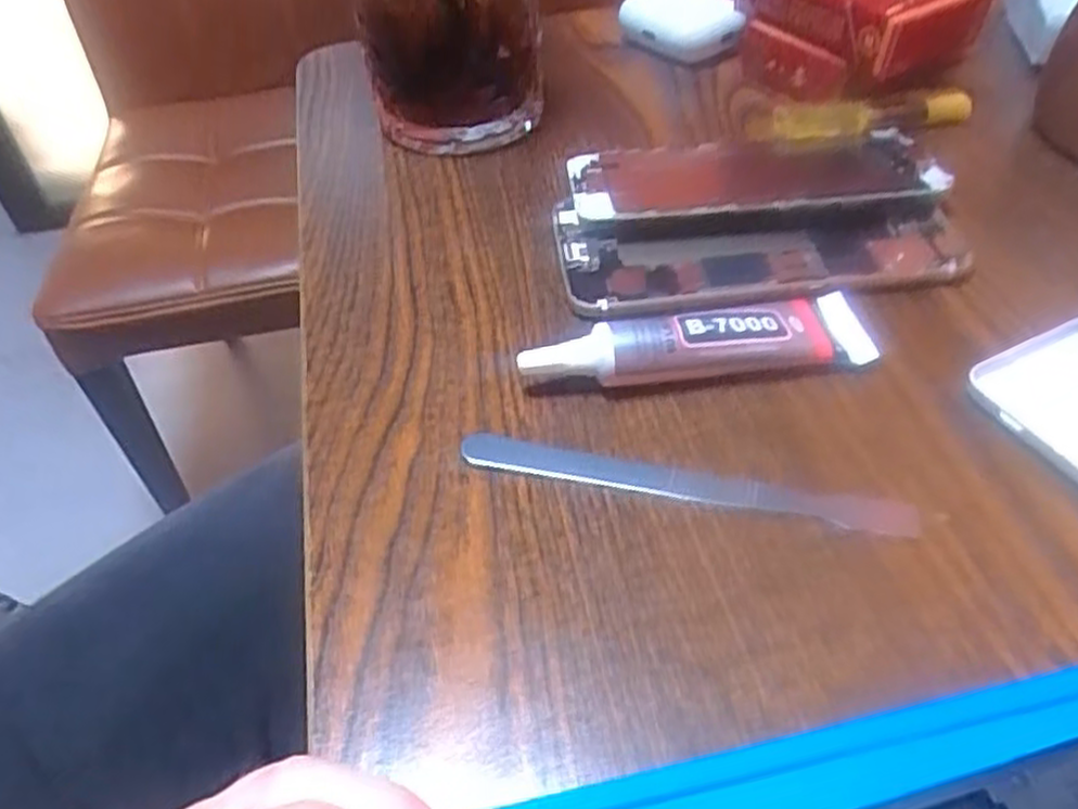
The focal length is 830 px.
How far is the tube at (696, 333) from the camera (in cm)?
25.0
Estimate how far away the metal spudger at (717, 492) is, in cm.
22.5
